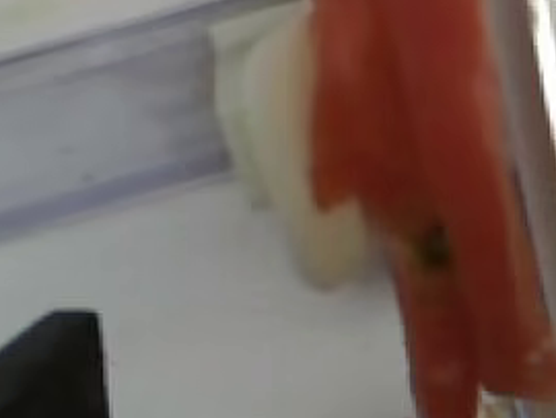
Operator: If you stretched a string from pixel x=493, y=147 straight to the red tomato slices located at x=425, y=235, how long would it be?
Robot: Best guess: 2.1 cm.
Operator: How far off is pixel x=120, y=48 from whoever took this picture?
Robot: It's 19.0 cm away.
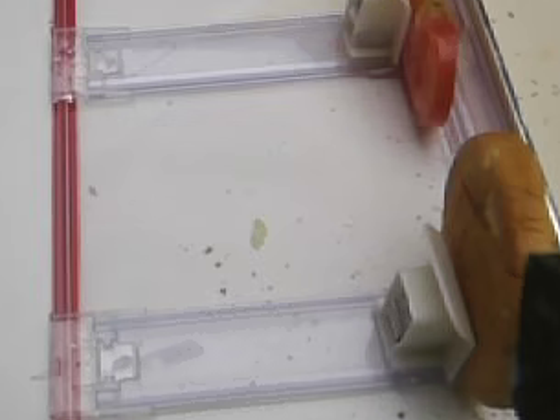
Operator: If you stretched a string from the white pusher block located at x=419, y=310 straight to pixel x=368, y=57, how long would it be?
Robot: Best guess: 13.8 cm.
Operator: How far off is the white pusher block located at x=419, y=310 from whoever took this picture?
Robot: It's 30.6 cm away.
